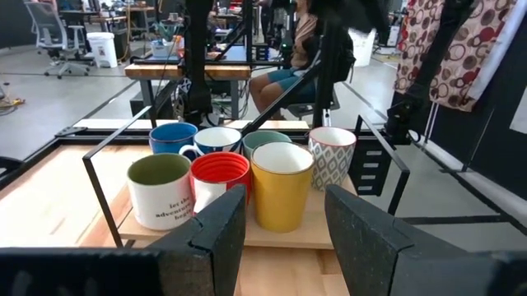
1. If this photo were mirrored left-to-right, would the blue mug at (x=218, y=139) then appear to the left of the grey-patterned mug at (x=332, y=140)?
no
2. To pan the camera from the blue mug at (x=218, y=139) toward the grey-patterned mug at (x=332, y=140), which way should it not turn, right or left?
left
